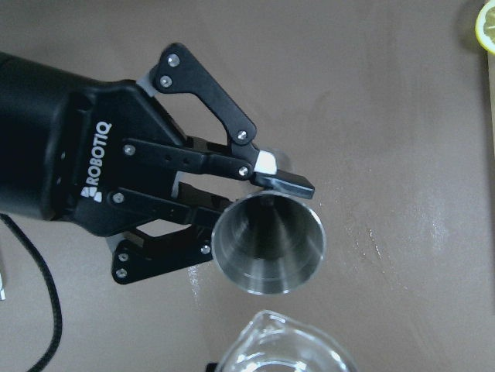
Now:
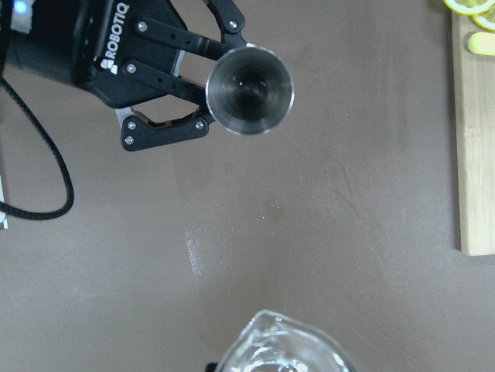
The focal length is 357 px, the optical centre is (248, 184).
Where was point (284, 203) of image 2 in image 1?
hidden
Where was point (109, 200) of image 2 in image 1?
hidden
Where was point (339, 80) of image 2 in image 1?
[361, 133]
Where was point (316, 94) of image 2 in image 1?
[335, 148]
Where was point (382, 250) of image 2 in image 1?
[414, 316]
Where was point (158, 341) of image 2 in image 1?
out of view
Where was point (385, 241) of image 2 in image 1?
[417, 306]
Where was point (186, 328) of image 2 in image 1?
out of view
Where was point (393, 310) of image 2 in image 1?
out of view
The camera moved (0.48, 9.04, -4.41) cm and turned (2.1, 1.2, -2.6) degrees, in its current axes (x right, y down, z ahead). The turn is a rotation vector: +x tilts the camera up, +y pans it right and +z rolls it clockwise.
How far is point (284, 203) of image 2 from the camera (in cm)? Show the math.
Match in image 1: hidden, so can't triangulate
Estimated depth ≈ 45.1 cm
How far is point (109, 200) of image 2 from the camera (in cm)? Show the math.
Match in image 1: hidden, so can't triangulate
Estimated depth ≈ 46.3 cm
